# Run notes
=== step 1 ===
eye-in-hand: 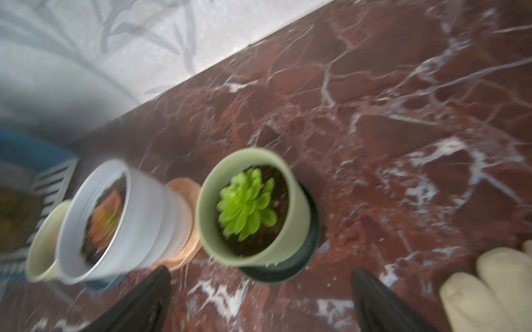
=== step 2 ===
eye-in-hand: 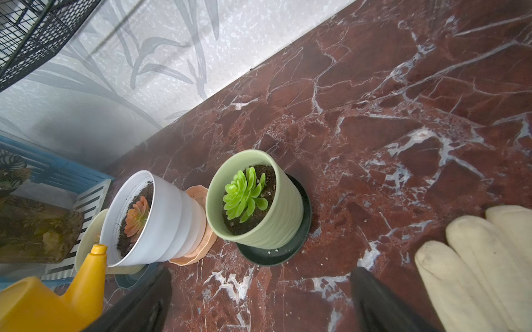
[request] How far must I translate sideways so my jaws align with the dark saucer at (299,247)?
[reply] right 4.8 cm
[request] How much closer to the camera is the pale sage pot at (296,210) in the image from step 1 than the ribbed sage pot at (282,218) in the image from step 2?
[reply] 4.7 cm
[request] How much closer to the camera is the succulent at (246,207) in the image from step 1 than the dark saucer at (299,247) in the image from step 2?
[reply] 5.4 cm
